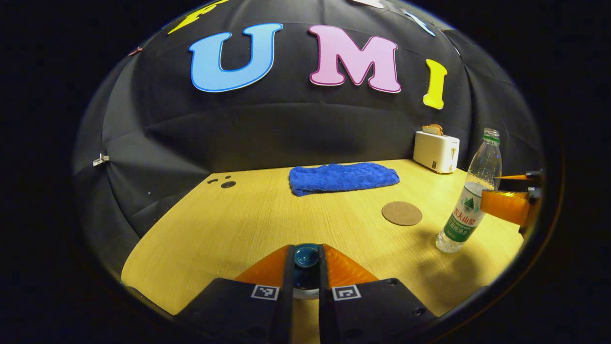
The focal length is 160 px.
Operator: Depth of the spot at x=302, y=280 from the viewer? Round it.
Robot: About 4 in from the camera.
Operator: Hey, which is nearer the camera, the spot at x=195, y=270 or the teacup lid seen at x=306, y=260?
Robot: The teacup lid seen at x=306, y=260 is nearer.
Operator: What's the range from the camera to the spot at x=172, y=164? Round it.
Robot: Its depth is about 18 in.
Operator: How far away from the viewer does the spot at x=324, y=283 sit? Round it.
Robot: About 3 in.
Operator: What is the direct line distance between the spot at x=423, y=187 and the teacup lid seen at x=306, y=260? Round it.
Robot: Around 18 in, point to point.
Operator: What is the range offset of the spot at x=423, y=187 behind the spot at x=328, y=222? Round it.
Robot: The spot at x=423, y=187 sits 4 in further back.
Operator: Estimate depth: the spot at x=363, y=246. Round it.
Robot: Around 8 in.
